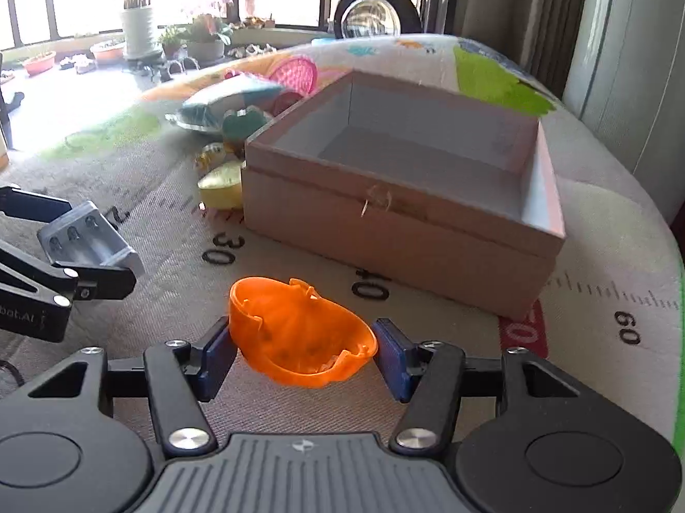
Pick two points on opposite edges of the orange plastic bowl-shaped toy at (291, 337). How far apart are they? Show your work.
Physical span ≈ 3.2 cm
Edge pixels: (267, 376), (319, 295)
Span in pixels = √((319 - 267)² + (376 - 295)²) = 96 px
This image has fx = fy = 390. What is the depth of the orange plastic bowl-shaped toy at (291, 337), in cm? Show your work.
Distance from the camera = focal length × physical span / span in pixels = 390 × 3.2 / 96 = 13.0 cm
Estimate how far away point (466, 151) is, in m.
0.360
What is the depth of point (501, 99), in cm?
45.3
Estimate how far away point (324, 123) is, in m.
0.343
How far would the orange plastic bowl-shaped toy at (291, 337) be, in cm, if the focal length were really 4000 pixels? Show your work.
Distance from the camera = focal length × physical span / span in pixels = 4000 × 3.2 / 96 = 133.3 cm
